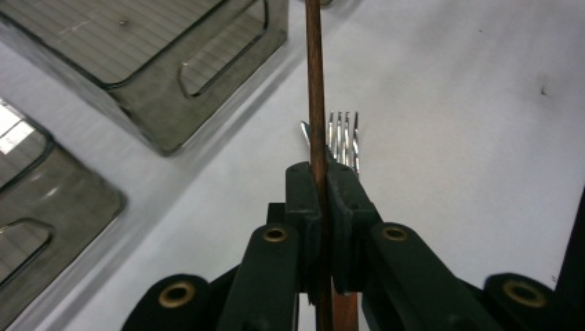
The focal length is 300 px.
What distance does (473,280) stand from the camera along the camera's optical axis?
178 mm

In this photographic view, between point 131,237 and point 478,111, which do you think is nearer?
point 131,237

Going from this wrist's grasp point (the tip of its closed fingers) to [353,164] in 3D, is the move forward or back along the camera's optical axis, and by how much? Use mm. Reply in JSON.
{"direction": "forward", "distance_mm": 97}

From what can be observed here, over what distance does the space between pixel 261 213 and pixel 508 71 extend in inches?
9.32

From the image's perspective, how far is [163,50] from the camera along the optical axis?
152 mm

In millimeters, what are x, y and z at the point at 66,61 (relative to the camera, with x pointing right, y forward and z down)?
(-113, 149, -52)

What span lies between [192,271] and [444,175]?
17.8cm

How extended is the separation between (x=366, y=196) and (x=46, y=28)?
12.76 inches

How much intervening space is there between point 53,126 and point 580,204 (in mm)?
376

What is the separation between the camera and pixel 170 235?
18.8 centimetres

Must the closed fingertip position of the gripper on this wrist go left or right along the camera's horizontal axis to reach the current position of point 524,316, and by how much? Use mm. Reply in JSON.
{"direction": "right", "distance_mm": 30}

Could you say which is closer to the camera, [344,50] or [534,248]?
[534,248]

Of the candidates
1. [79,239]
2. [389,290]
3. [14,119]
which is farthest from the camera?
[14,119]

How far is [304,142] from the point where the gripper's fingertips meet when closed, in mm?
107

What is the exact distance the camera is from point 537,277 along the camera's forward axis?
17.9cm

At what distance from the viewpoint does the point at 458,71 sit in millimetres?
249

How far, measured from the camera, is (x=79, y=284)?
17.4cm

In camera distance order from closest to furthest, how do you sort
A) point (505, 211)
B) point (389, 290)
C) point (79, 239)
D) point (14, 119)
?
point (389, 290) → point (79, 239) → point (505, 211) → point (14, 119)

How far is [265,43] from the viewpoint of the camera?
230 mm

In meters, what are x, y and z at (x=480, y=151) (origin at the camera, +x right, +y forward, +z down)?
(0.137, 0.216, -0.011)

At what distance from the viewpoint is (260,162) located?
0.691ft

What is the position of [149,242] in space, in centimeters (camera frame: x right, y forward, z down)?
(-8.9, 18.6, 4.8)

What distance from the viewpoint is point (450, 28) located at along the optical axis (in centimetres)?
27.1

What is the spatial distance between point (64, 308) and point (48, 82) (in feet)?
0.58

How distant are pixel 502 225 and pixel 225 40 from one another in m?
0.25

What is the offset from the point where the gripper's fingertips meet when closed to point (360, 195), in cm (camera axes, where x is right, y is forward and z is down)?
(1.0, -2.9, 0.1)
